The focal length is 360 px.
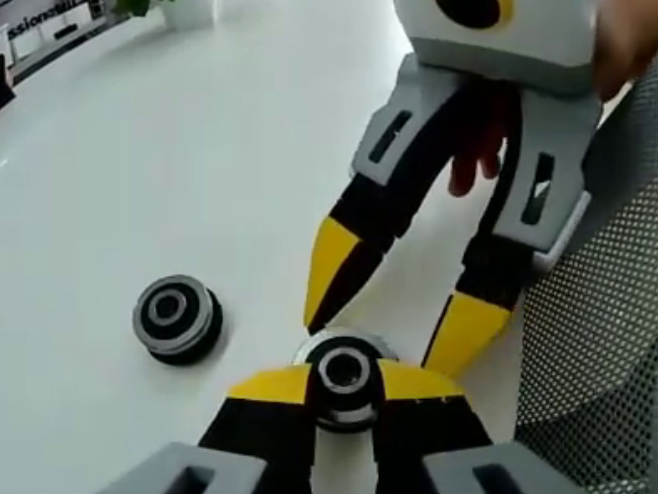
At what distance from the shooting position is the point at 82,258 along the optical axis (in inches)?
7.93

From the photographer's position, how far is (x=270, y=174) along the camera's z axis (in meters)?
0.241

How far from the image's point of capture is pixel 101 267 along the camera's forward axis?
0.641 feet

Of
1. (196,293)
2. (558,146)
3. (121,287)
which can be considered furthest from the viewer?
(121,287)

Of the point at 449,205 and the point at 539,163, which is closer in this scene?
the point at 539,163

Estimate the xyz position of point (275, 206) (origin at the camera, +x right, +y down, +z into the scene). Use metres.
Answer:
(-0.034, -0.025, 0.219)

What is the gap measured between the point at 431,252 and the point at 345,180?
0.078 meters

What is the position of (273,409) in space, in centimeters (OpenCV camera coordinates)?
(-1.5, 4.2, 8.4)

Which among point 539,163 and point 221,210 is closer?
point 539,163

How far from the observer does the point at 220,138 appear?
28.1 cm

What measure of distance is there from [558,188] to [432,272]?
0.287 feet

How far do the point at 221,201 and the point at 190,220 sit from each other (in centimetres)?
2.5

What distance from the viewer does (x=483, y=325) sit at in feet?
0.354

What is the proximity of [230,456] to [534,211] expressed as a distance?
115mm

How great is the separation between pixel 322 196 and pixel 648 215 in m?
0.189

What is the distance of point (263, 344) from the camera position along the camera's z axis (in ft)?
0.523

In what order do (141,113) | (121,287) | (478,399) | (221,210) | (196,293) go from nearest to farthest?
(478,399), (196,293), (121,287), (221,210), (141,113)

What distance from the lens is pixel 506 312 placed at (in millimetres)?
104

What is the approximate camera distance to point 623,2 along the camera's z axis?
0.100 metres

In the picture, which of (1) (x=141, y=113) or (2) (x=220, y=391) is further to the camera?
(1) (x=141, y=113)

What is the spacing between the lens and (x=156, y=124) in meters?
0.314

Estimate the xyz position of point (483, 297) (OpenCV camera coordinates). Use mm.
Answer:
(50, 18, 109)

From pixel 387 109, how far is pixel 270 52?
35.9 centimetres
